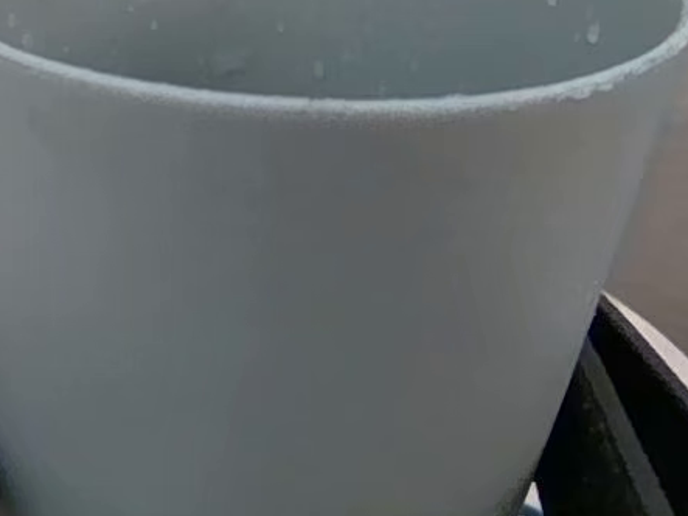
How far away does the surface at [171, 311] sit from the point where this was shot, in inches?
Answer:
around 3.0 inches
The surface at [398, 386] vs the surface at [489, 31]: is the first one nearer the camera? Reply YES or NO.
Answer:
YES
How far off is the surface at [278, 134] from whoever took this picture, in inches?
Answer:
around 2.7 inches
